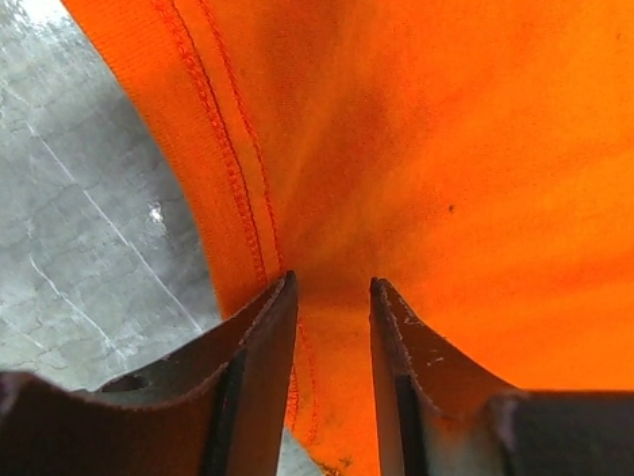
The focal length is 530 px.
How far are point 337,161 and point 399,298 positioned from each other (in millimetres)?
41

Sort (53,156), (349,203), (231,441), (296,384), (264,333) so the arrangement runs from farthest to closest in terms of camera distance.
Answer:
(296,384) → (349,203) → (53,156) → (264,333) → (231,441)

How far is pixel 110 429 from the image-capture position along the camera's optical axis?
45 mm

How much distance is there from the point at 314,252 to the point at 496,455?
0.12 meters

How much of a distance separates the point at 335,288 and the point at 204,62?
74mm

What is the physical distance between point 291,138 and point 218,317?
0.187 feet

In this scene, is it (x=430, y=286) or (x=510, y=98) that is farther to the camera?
(x=430, y=286)

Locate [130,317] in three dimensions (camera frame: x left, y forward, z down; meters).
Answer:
(0.052, 0.151, 0.022)

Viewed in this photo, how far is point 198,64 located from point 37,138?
41mm

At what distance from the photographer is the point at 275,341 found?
0.11 m

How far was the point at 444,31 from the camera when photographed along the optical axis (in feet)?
0.43

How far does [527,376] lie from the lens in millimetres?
191

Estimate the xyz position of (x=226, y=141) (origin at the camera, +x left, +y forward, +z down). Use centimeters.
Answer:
(2.2, 13.1, -2.4)

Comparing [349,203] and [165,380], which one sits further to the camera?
[349,203]

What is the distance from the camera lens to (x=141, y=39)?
118 millimetres

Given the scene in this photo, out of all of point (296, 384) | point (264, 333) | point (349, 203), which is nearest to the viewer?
point (264, 333)

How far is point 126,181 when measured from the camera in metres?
0.13

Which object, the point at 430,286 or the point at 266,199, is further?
the point at 430,286

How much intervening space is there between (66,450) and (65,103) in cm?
10.3

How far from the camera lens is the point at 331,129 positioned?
137 mm

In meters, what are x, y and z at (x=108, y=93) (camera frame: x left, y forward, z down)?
(0.048, 0.123, -0.033)

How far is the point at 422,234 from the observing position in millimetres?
156

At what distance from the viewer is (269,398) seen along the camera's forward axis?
4.12 inches
